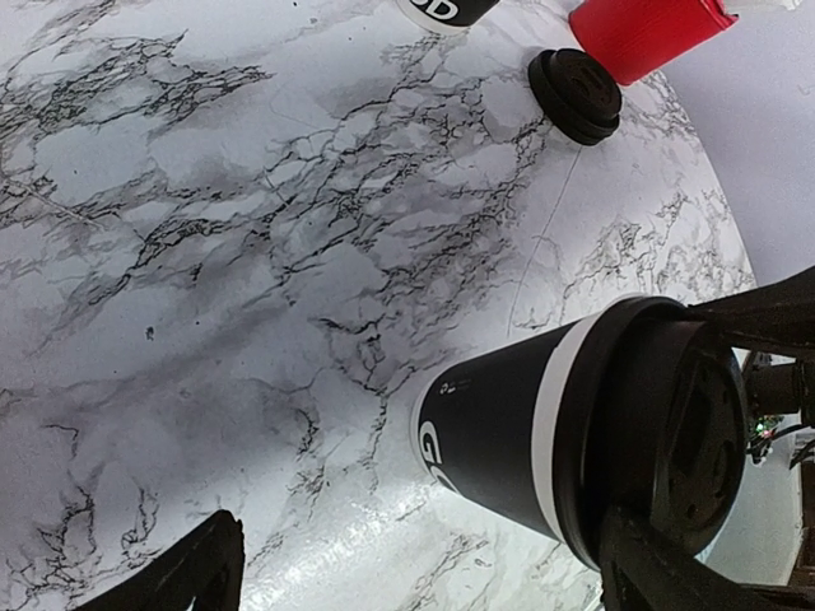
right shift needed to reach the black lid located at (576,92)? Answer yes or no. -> Yes
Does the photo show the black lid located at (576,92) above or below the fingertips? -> Above
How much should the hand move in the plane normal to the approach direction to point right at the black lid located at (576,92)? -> Right: 12.0 cm, up: 12.3 cm
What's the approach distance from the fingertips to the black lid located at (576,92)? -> 26.3 cm
